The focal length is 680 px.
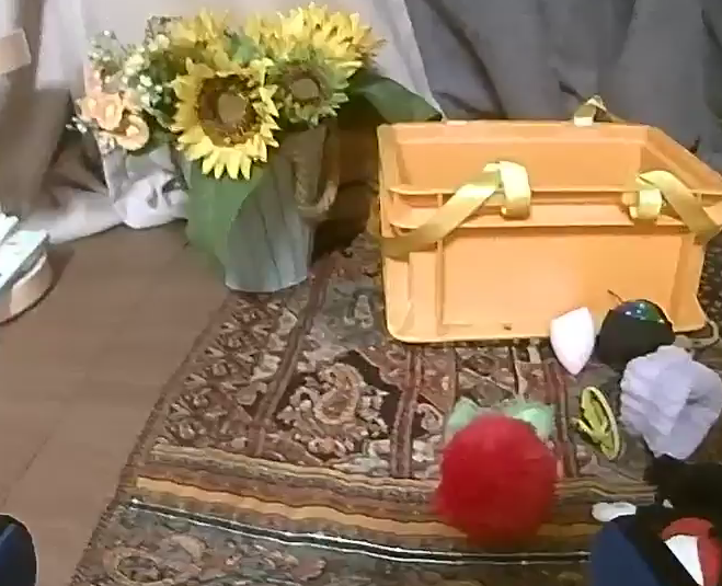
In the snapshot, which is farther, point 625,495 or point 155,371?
point 155,371

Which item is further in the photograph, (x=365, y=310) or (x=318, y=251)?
(x=318, y=251)

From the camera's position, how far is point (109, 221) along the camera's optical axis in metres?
0.83

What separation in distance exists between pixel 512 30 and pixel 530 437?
458mm

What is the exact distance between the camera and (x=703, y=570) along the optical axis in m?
0.29

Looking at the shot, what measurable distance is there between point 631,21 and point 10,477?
71.3 centimetres

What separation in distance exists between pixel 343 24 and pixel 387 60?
0.412 ft

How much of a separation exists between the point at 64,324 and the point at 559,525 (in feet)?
1.65

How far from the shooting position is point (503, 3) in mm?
645

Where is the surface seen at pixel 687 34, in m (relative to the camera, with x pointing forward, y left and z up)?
(0.615, -0.346, 0.274)

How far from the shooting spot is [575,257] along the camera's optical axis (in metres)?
0.54

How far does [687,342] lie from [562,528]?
0.26 metres

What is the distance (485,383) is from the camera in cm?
52.3

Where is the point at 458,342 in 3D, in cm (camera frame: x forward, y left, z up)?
(57.1, -8.3, -4.2)

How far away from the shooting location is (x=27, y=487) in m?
0.43

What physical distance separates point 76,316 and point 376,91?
38.2 centimetres

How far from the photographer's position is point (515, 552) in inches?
14.76

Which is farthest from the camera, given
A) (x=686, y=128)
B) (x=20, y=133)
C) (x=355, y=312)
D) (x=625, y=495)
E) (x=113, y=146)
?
(x=20, y=133)

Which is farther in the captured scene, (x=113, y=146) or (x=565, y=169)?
(x=565, y=169)

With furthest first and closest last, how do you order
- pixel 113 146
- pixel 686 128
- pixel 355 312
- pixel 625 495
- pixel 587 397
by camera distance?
pixel 686 128
pixel 355 312
pixel 113 146
pixel 587 397
pixel 625 495

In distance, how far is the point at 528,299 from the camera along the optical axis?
55.6 cm

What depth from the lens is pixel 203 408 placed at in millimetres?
507

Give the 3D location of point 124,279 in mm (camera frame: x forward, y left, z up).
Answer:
(712, 260, 16)
